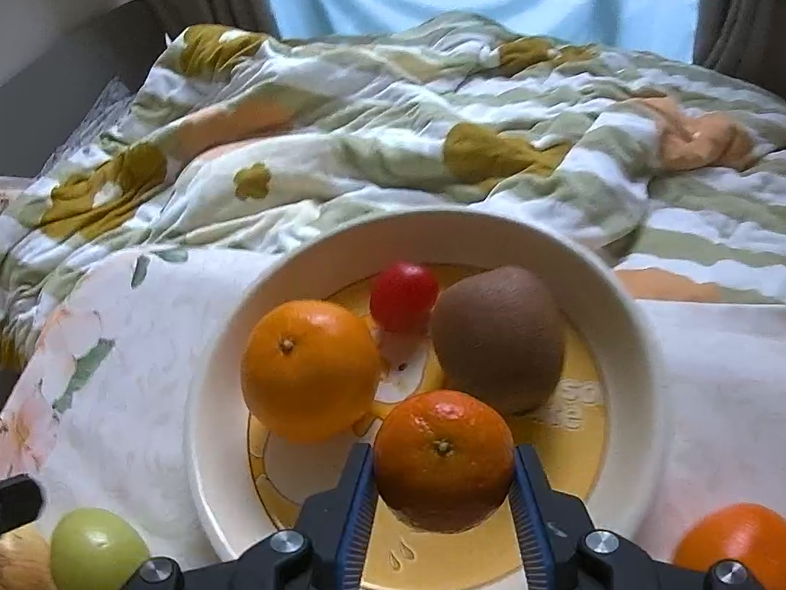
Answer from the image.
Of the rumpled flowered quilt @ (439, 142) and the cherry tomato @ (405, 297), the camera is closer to the cherry tomato.
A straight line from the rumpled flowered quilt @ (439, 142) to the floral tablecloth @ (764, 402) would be 531 millimeters long.
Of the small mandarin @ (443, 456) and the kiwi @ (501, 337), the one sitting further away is the kiwi.
